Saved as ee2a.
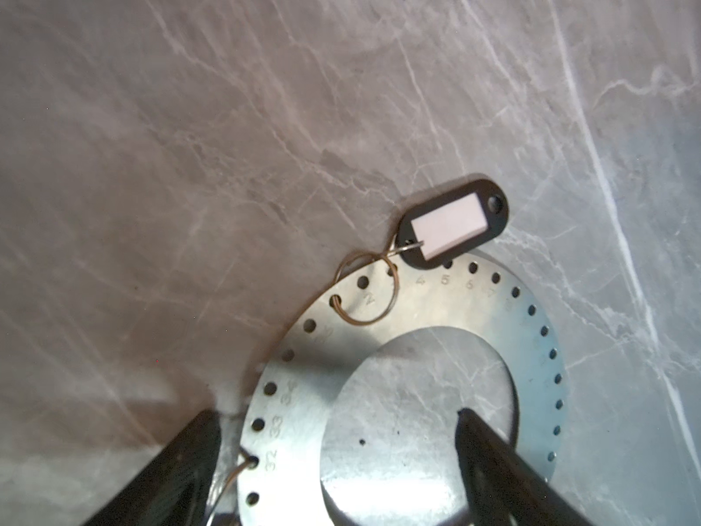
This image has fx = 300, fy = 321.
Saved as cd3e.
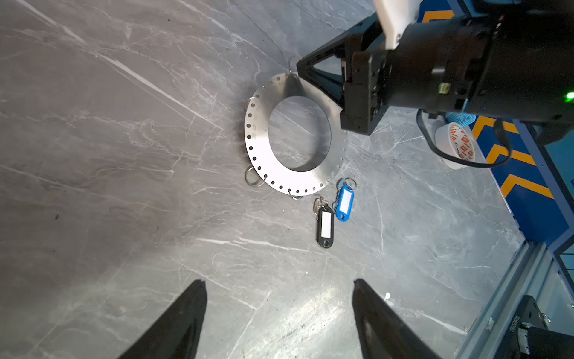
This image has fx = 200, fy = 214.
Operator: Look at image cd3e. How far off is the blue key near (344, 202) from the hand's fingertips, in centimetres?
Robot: 20.2
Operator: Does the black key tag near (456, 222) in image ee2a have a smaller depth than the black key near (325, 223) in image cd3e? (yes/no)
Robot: Yes.
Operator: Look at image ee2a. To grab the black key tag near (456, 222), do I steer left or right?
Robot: right
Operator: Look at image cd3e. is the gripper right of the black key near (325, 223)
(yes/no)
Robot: No.
